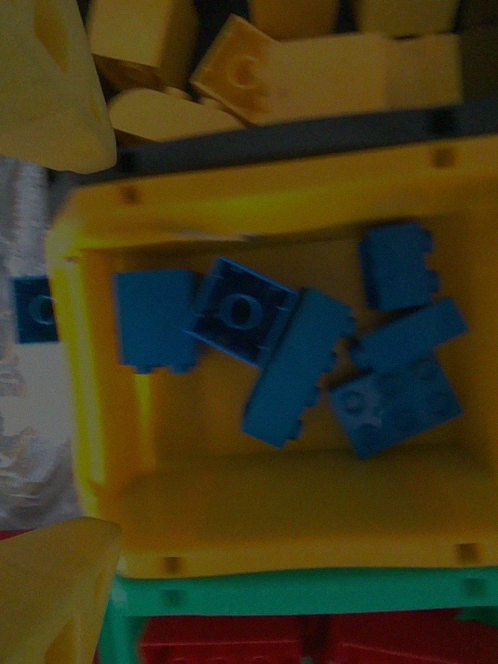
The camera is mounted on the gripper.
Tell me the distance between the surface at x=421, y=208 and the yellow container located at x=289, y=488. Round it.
Approx. 4 in.
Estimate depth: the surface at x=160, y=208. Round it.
Approx. 5 in.
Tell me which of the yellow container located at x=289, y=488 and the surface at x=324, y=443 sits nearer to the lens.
The yellow container located at x=289, y=488.
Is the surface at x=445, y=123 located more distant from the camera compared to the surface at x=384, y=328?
No.
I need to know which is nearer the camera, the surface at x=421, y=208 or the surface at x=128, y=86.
The surface at x=421, y=208.
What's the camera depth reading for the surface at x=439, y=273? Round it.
Approx. 6 in.
